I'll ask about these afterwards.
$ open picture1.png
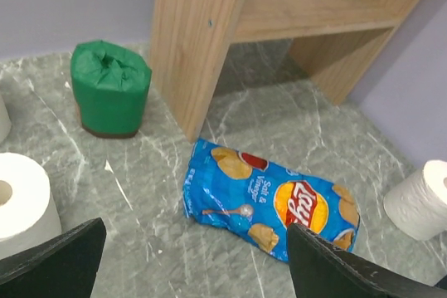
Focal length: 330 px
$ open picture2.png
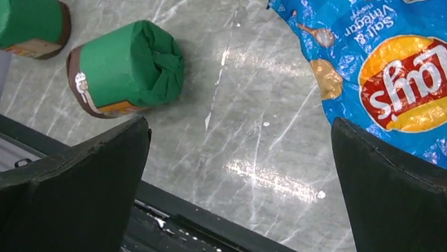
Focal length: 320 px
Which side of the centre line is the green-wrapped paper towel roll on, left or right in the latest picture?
left
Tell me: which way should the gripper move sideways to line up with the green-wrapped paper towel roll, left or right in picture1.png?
left
